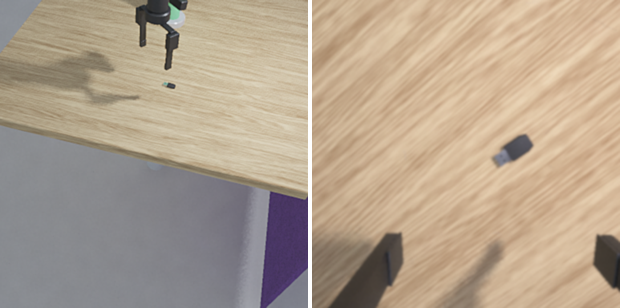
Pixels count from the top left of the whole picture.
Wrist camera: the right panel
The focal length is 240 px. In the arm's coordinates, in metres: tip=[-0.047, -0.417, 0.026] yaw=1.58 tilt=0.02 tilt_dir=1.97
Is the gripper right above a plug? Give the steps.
Plug: pixel (513, 149)
Where the gripper would land: (485, 191)
Gap right in the picture ≈ 0.024 m
Gap up in the picture ≈ 0.042 m
Picture right, in the arm's axes = (cos(yaw), sin(yaw)) = (cos(1.58), sin(1.58)) = (-0.009, 1.000)
Picture up, in the arm's axes = (-sin(yaw), cos(yaw)) = (-1.000, -0.009)
Move = gap right × picture right + gap up × picture up = 0.024 × (-0.009, 1.000) + 0.042 × (-1.000, -0.009) = (-0.042, 0.024) m
Target = tip + move = (-0.047, -0.417) + (-0.042, 0.024) = (-0.089, -0.393) m
Length of the move = √((-0.042)² + 0.024²) = 0.048 m
Lined up (within 0.02 m)? 0.048 ≥ 0.02, so no
